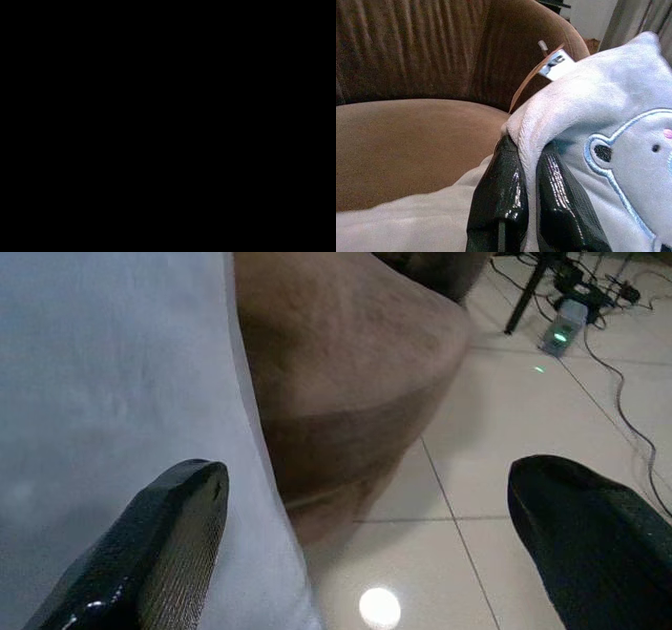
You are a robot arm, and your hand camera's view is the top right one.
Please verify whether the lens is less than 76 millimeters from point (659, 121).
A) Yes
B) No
B)
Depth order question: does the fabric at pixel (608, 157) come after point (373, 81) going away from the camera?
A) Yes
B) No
B)
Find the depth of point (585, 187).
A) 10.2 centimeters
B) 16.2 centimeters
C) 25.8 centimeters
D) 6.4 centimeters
A)
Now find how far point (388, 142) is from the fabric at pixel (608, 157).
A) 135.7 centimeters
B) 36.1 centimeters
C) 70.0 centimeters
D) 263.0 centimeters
B)
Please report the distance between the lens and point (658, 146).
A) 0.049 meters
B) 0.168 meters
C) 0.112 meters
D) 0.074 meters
C)
